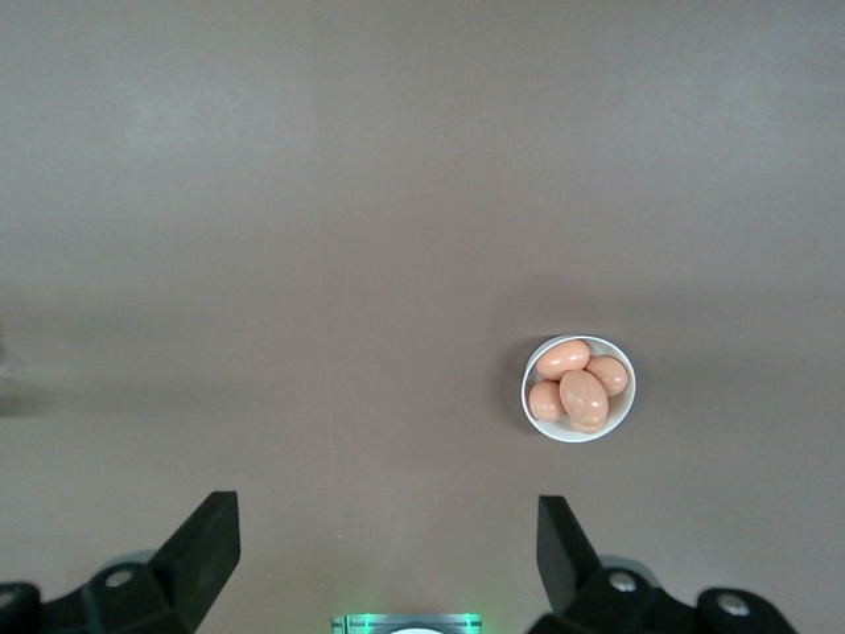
Query: Pushing it away from the image centre, which direction does the bowl at pixel (559, 429) go: right or left?
[A] left
[B] right
Result: [B]
Query: Would moving the gripper left in the camera's view bring it closer to the egg at pixel (571, 355)?
[A] no
[B] yes
Result: [A]
Query: To set a sponge in the same half of the image as the egg at pixel (571, 355), should the robot put it in the left or right half?
[A] right
[B] left
Result: [A]
